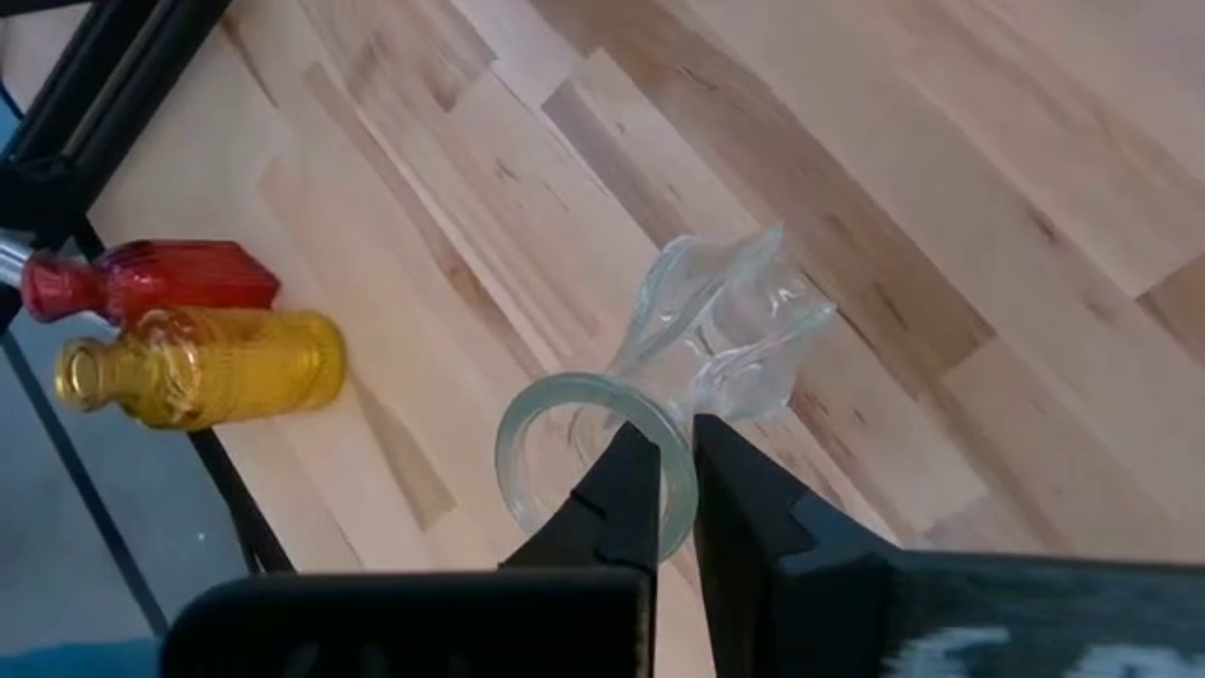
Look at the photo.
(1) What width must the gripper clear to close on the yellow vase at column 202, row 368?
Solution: about 6.1 centimetres
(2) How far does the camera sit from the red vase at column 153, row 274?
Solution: about 33.4 centimetres
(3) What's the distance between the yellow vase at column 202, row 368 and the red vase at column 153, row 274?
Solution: about 8.1 centimetres
